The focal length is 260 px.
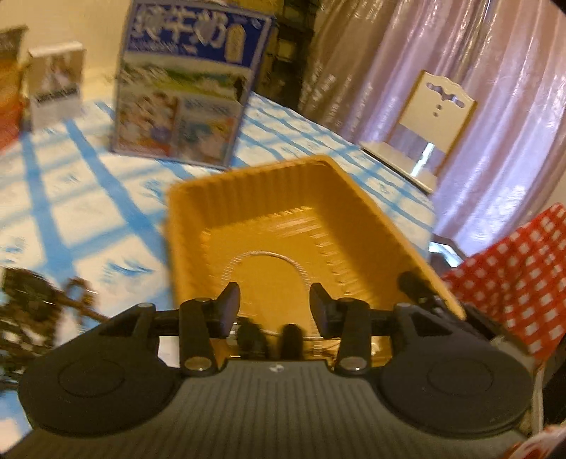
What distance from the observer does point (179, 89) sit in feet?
1.157

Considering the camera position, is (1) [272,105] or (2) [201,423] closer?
(2) [201,423]

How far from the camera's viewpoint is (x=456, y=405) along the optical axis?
37 mm

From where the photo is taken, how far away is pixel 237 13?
28.8cm

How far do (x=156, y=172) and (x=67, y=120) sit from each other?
13.10 inches

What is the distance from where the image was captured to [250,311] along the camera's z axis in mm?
253

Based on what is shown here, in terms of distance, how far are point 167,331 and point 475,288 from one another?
2.930ft

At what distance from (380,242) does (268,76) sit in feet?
4.944

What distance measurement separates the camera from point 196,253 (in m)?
0.271

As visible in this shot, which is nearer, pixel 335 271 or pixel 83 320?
pixel 83 320

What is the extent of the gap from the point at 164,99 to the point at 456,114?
1.427 meters

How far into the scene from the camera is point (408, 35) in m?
1.129

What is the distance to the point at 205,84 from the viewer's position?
35.5cm

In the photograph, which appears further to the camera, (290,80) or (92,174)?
(290,80)

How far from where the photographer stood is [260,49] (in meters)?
0.331

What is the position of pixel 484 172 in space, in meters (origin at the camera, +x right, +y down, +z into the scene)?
(1.215, -0.301, 1.162)

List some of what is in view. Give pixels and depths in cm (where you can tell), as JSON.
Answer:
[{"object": "orange ribbed plastic tray", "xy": [371, 219], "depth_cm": 26.6}, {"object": "thin silver chain", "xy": [262, 254]}]

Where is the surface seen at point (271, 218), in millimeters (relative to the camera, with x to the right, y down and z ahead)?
(-6, -7, 348)
